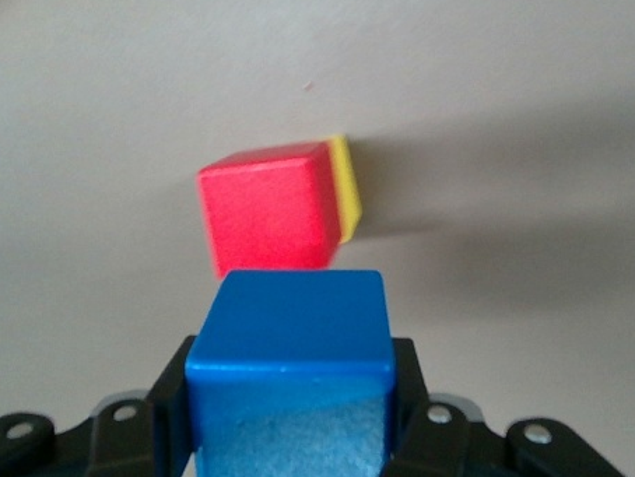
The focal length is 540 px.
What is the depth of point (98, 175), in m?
0.338
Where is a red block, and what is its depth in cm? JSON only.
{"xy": [267, 197], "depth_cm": 21.3}
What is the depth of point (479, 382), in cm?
32.3
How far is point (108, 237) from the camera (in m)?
0.345
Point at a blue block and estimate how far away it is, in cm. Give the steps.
Pixel: (288, 365)
Opposite edges: (189, 387), (392, 387)
Size in pixels = 392 - 189 = 203 px
Actual size ≈ 4.6 cm
Depth = focal length * actual size / size in pixels = 540 * 4.6 / 203 = 12.2 cm
